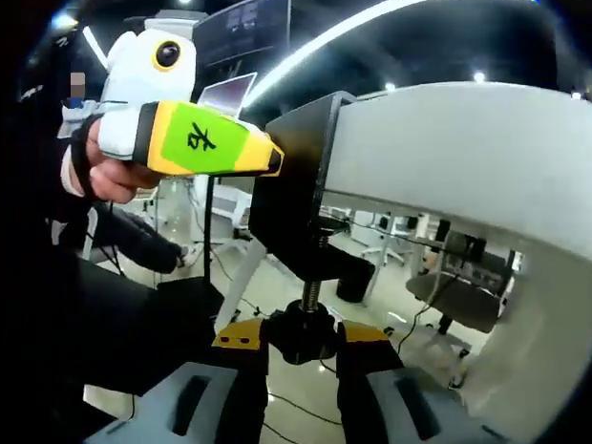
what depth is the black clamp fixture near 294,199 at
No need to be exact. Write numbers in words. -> Two inches
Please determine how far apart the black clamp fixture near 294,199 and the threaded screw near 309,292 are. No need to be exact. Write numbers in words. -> Two inches
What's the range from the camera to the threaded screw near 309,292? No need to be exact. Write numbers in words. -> Four inches
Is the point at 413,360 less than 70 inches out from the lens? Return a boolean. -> True
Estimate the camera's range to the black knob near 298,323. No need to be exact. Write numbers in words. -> Four inches
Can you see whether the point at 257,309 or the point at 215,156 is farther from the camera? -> The point at 257,309
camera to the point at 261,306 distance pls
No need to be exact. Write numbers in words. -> Forty-four inches
